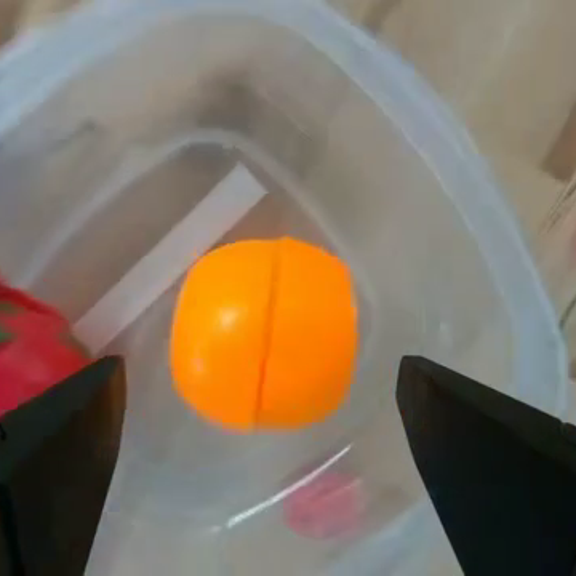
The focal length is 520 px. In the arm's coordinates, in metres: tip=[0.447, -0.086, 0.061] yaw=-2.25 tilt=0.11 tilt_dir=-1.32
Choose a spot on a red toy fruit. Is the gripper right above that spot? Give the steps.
Red toy fruit: at (7, 352)
Spot straight below the gripper: (268, 366)
Offset right in the image: about -0.063 m
Offset up in the image: about 0.000 m
Image right, in the arm's axes = (cos(yaw), sin(yaw)) = (cos(-2.25), sin(-2.25)) = (-0.628, -0.778)
Image up, in the arm's axes = (-sin(yaw), cos(yaw)) = (0.778, -0.628)
Move = offset right * image right + offset up * image up = -0.063 * (-0.628, -0.778) + 0.000 * (0.778, -0.628) = (0.040, 0.049) m
Goal = tip + move = (0.447, -0.086) + (0.040, 0.049) = (0.487, -0.037) m
Distance to move = sqrt(0.040^2 + 0.049^2) = 0.063 m
Lined up (within 0.02 m)? 0.063 >= 0.02, so no
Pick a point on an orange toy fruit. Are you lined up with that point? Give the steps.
Orange toy fruit: at (263, 351)
Spot straight below the gripper: (268, 366)
Offset right in the image: about -0.001 m
Offset up in the image: about 0.003 m
Image right, in the arm's axes = (cos(yaw), sin(yaw)) = (cos(-2.25), sin(-2.25)) = (-0.628, -0.778)
Image up, in the arm's axes = (-sin(yaw), cos(yaw)) = (0.778, -0.628)
Move = offset right * image right + offset up * image up = -0.001 * (-0.628, -0.778) + 0.003 * (0.778, -0.628) = (0.003, -0.001) m
Goal = tip + move = (0.447, -0.086) + (0.003, -0.001) = (0.450, -0.087) m
Distance to move = sqrt(0.003^2 + (-0.001)^2) = 0.003 m
Lined up (within 0.02 m)? 0.003 < 0.02, so yes
